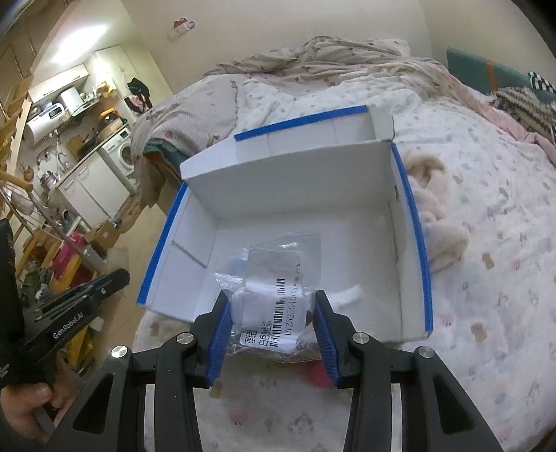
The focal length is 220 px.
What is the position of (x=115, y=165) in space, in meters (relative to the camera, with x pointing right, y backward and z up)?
(-1.978, -2.152, 0.782)

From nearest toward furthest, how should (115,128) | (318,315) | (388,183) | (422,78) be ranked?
(318,315) → (388,183) → (422,78) → (115,128)

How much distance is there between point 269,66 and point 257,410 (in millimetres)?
1633

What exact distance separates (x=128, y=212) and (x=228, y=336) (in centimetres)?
261.0

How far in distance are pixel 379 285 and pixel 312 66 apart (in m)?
1.35

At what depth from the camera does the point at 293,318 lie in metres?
0.10

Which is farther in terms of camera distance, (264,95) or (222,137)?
(264,95)

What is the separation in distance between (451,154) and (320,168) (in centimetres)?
40.0

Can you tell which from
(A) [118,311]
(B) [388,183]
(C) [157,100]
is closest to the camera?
(B) [388,183]

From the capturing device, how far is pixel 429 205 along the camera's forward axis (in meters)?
0.28

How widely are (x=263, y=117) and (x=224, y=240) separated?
0.60 m

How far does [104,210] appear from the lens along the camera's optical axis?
78.47 inches

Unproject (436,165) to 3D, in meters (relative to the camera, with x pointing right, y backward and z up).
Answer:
(0.301, -0.337, 0.119)

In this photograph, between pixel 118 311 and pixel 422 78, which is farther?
pixel 118 311

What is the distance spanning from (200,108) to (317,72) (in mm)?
817

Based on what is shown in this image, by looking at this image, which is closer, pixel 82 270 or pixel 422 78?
pixel 422 78

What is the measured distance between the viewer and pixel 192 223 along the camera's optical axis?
14.41 inches

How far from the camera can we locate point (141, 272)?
1.30m

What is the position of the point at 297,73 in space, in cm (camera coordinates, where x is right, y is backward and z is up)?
(12.4, -117.0, 96.1)

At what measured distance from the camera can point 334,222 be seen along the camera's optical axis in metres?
0.35

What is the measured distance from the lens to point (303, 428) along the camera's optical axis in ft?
0.58

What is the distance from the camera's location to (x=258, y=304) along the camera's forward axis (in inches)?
4.08

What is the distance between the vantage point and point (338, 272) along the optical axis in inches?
11.72
